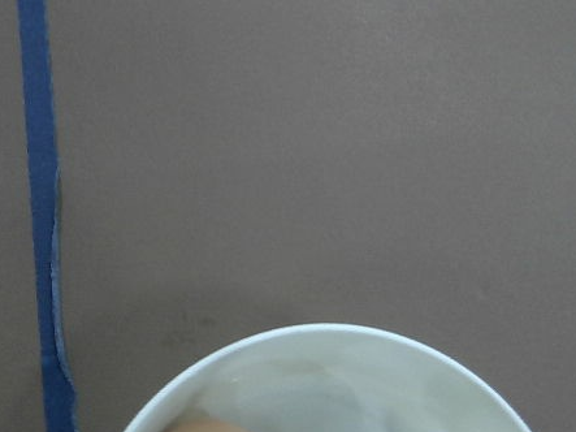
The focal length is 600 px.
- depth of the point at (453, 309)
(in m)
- Roughly 0.211m
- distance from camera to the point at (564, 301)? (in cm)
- Roughly 21.9cm
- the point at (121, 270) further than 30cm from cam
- No
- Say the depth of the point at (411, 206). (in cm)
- Roughly 21.9cm
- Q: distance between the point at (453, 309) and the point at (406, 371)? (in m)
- Roughly 0.043m
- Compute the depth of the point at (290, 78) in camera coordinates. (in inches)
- Roughly 8.8in
